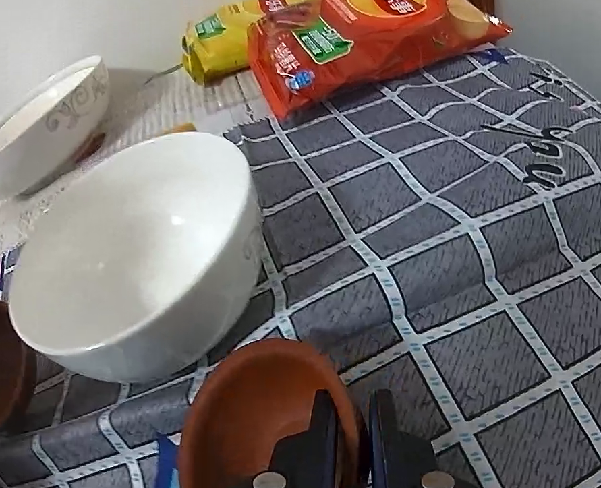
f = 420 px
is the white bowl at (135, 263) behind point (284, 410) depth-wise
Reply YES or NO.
YES

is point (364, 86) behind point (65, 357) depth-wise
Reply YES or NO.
YES

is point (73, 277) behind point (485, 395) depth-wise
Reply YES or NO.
YES

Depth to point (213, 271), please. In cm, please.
13.2 cm

